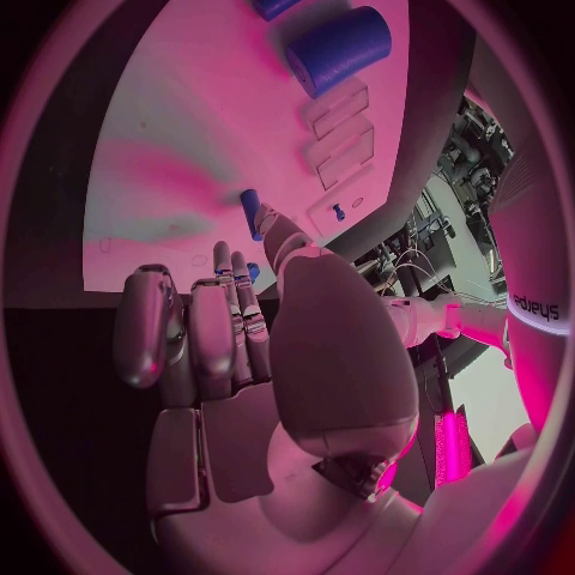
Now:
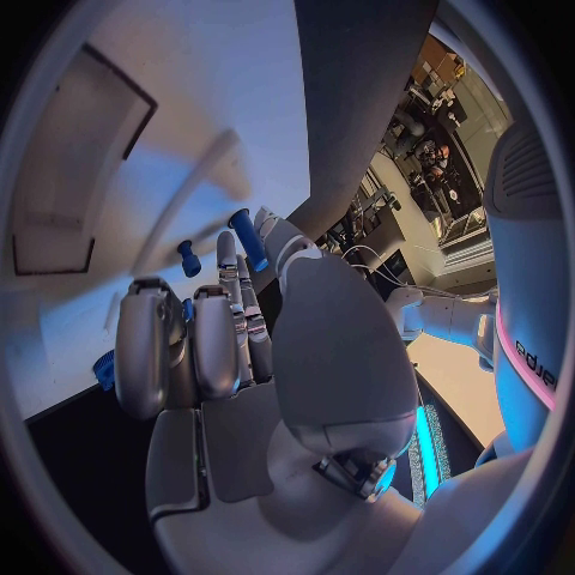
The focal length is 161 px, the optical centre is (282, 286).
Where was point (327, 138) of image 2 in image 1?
[401, 170]
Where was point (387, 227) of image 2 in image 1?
[439, 250]
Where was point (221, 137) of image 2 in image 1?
[367, 164]
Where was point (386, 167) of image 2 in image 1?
[443, 191]
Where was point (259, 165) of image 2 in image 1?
[372, 179]
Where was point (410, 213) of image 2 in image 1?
[464, 242]
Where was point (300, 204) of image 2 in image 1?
[379, 207]
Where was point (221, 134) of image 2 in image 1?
[368, 164]
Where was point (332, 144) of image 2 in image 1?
[402, 173]
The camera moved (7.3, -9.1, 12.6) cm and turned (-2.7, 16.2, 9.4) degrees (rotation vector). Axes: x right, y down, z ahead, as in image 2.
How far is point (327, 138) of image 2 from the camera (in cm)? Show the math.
In image 1: (401, 170)
Lens distortion: too large to triangulate
Depth by eye ≈ 13.4 cm
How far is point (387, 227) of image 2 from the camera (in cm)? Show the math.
In image 1: (439, 250)
Lens distortion: too large to triangulate
Depth by eye ≈ 120.5 cm
